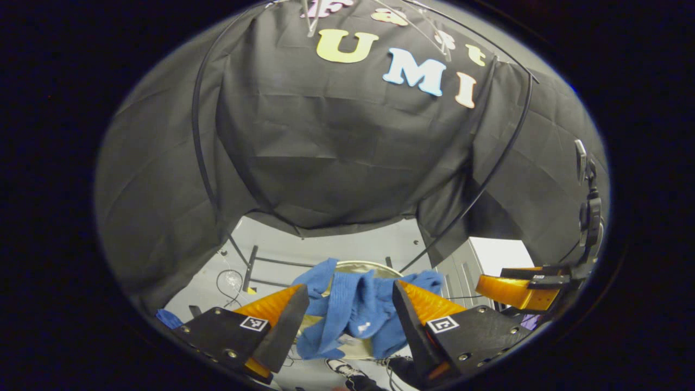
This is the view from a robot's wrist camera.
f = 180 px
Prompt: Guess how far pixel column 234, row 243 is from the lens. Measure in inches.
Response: 29.3 in

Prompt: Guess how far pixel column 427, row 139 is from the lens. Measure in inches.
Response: 34.7 in

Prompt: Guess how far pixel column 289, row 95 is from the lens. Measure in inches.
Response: 26.1 in

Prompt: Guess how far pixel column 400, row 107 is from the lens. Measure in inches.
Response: 29.4 in

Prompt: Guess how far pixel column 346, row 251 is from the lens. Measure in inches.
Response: 48.6 in

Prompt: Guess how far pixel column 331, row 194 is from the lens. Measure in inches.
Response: 43.9 in

